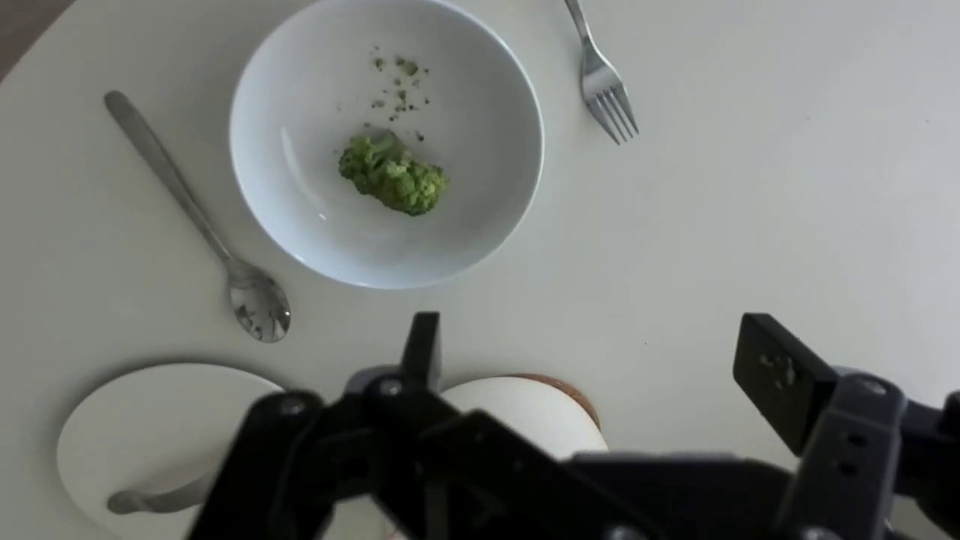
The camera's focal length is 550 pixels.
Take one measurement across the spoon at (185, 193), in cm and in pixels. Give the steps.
Real size ≈ 18.8 cm
Edges: (117, 90), (282, 338)
Size in pixels = √((282 - 117)² + (338 - 90)²) = 298 px
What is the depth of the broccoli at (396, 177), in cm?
33.8
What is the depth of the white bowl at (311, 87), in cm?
31.5
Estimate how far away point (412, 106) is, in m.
0.354
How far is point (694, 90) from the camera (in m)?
0.393
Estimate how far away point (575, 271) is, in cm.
45.1
